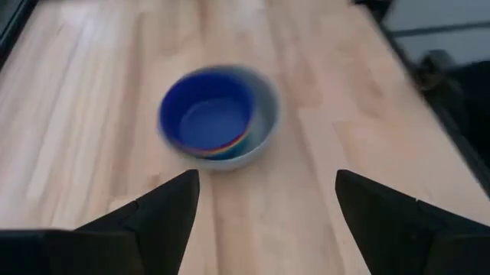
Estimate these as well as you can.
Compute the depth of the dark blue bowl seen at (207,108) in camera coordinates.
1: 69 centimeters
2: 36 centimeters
2
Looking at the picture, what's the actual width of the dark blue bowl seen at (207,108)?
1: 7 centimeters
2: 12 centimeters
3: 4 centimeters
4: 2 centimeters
2
